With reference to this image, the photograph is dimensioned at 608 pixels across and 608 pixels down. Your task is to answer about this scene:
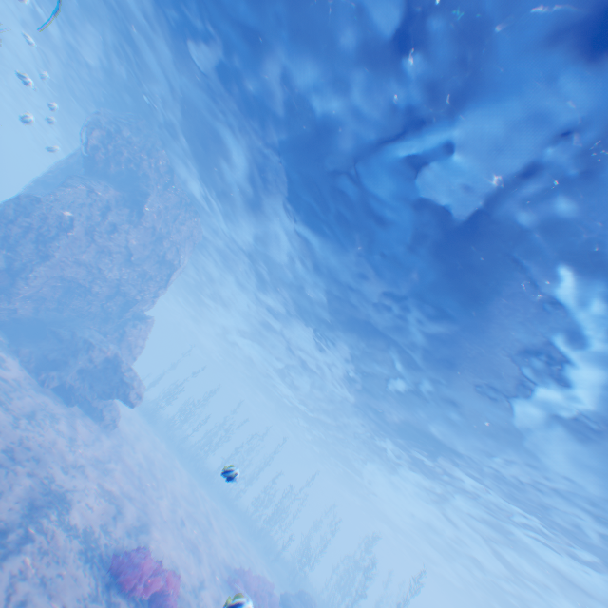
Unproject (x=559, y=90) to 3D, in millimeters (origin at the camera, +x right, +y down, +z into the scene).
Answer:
(4982, -4166, 5938)

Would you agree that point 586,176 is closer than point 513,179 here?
Yes

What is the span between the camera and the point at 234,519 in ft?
91.7

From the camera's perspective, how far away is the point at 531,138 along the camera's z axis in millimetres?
6672

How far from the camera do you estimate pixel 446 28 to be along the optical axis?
6.49 m

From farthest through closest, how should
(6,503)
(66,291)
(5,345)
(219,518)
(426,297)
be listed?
(219,518) > (66,291) > (5,345) > (426,297) > (6,503)

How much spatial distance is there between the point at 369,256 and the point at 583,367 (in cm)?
773

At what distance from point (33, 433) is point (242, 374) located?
4460 cm

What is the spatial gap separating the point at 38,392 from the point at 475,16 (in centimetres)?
1913

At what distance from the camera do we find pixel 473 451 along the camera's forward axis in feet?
54.8

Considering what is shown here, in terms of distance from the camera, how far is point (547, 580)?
818 inches

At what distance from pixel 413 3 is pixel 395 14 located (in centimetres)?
45

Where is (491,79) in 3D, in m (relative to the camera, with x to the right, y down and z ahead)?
(4.02, -4.81, 6.51)

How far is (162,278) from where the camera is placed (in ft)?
67.3

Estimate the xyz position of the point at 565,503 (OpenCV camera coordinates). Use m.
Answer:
(12.09, 9.24, 14.04)

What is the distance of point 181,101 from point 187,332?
60.5 metres

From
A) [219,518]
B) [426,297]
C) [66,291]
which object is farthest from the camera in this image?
[219,518]

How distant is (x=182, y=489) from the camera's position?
68.3 feet

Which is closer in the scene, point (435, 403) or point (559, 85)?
point (559, 85)

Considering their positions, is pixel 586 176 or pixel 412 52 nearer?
pixel 586 176

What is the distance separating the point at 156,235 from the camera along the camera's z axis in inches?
784

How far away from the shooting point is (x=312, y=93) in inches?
380

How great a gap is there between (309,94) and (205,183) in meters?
10.5
